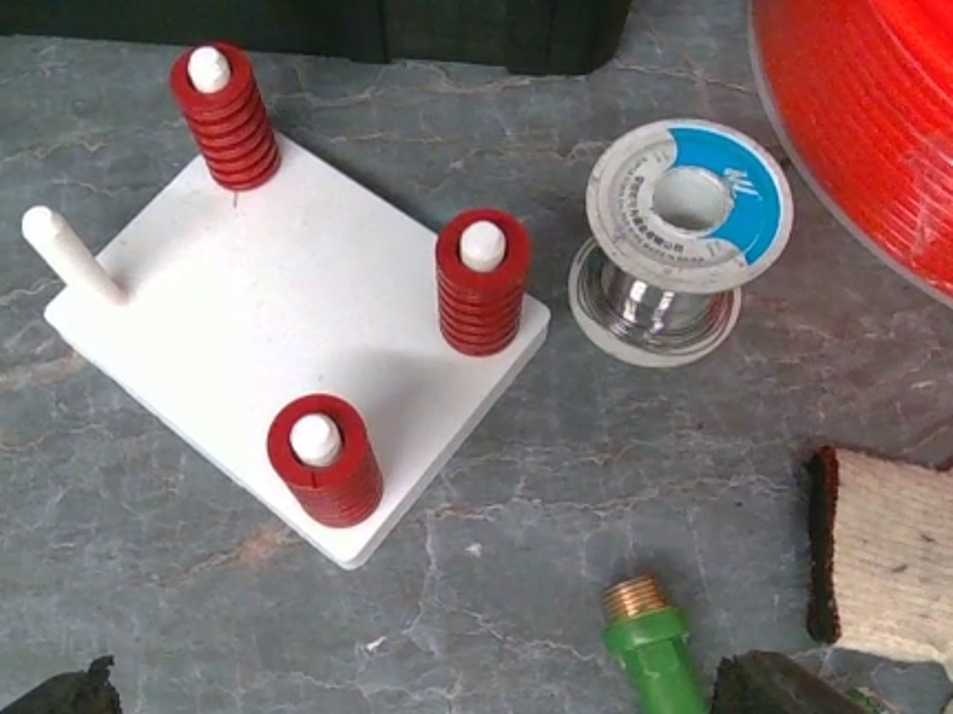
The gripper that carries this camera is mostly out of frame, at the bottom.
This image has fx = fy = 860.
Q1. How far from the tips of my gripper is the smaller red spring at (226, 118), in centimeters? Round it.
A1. approx. 26 centimeters

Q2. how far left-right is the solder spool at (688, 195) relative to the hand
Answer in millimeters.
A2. right: 94 millimeters

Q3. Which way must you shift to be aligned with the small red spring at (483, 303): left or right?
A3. right

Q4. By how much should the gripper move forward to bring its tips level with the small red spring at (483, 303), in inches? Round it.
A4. approx. 8 inches

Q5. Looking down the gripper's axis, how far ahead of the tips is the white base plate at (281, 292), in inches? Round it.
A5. approx. 10 inches

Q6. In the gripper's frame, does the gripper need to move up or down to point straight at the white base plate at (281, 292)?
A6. down

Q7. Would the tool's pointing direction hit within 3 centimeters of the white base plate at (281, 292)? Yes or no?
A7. no

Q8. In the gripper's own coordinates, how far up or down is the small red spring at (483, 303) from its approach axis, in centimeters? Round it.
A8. down: 2 centimeters

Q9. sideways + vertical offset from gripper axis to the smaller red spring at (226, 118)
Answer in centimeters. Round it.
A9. left: 6 centimeters, up: 3 centimeters

